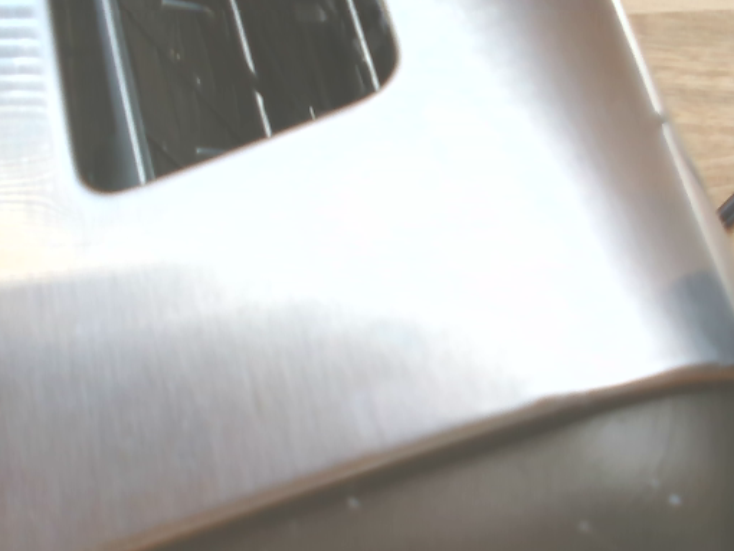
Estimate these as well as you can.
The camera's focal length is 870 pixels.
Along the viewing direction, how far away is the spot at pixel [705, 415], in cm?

Somewhere near 7.9 cm.

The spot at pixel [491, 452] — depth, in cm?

Maybe 7.9 cm.

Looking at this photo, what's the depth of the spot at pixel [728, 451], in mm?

80 mm.

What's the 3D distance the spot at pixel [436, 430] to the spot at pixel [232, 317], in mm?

~23 mm

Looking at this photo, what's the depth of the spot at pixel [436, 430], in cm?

It's 7.9 cm away.

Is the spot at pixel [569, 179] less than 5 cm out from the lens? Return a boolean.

False

